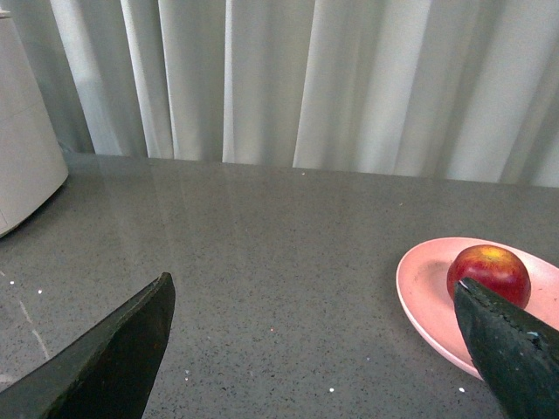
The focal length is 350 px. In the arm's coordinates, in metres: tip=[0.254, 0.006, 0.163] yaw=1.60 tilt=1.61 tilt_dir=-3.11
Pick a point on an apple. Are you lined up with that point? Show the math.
Apple: at (487, 264)
Going straight down, the gripper lands: below the picture
Gap right in the picture ≈ 0.220 m
Gap up in the picture ≈ 0.222 m
Picture right, in the arm's axes = (cos(yaw), sin(yaw)) = (cos(1.60), sin(1.60)) = (-0.029, 1.000)
Picture up, in the arm's axes = (-sin(yaw), cos(yaw)) = (-1.000, -0.029)
Move = gap right · picture right + gap up · picture up = 0.220 · (-0.029, 1.000) + 0.222 · (-1.000, -0.029) = (-0.228, 0.214) m
New position = tip + move = (0.254, 0.006) + (-0.228, 0.214) = (0.026, 0.220) m
Distance to move = √((-0.228)² + 0.214²) = 0.313 m
Lined up (within 0.02 m)? 0.313 ≥ 0.02, so no
